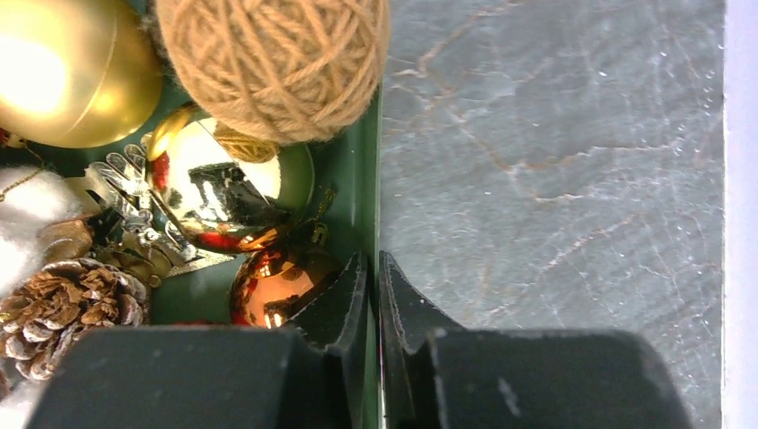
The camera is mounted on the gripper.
### Does the twine ball appear on the left or right relative to the tool tip?
left

### Say the depth of the orange-red bauble. Use centimetres. Round it.
14

### Operator question: is the pinecone to the gripper's left in this view?
Yes.

